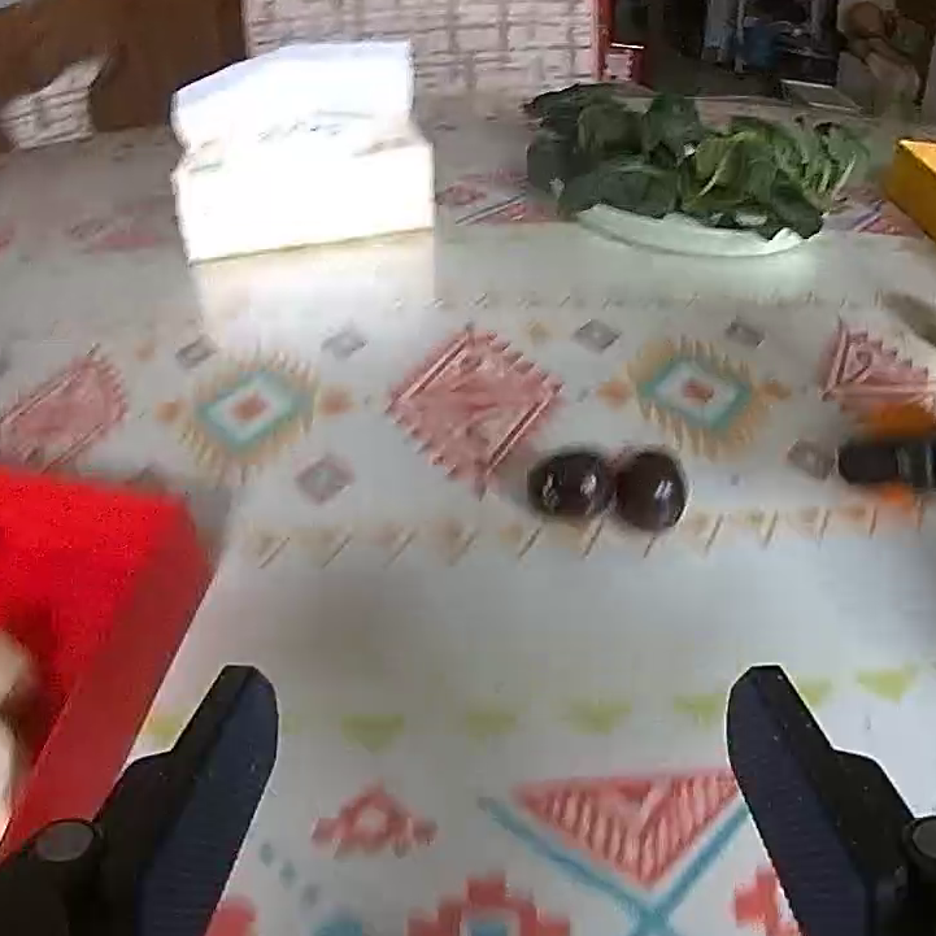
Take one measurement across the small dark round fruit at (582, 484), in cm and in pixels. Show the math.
True size ≈ 2.8 cm
Endpoints: (529, 484), (615, 484)
Size in pixels = 615 - 529 = 86 px
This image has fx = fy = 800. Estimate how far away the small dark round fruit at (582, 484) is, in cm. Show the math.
Distance from the camera = focal length · true size / size in pixels = 800 · 2.8 / 86 = 26.0 cm
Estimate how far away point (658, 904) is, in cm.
17.1
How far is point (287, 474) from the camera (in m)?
0.28
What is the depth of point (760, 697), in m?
0.10
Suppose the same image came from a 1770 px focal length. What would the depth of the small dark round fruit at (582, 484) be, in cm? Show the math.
Distance from the camera = focal length · true size / size in pixels = 1770 · 2.8 / 86 = 57.6 cm
